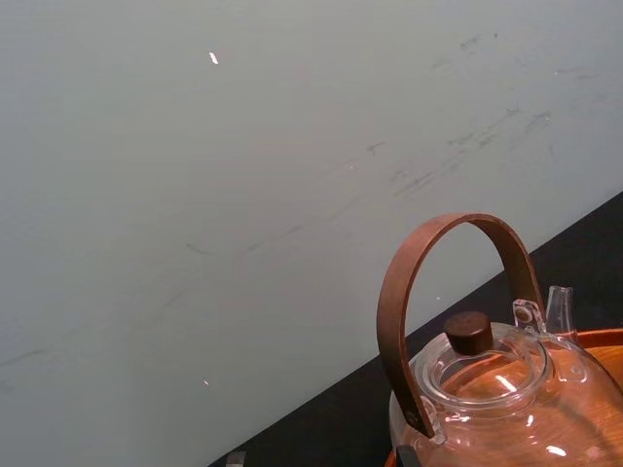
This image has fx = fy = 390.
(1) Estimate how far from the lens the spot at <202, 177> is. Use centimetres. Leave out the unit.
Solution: 37.2
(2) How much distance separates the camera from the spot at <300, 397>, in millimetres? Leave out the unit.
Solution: 440
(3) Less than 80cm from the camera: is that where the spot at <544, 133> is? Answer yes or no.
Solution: yes
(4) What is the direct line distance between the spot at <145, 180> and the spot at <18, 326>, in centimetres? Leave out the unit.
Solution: 17.8
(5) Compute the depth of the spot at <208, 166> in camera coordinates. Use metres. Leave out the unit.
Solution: 0.372
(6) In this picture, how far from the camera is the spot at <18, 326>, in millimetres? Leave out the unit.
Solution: 353
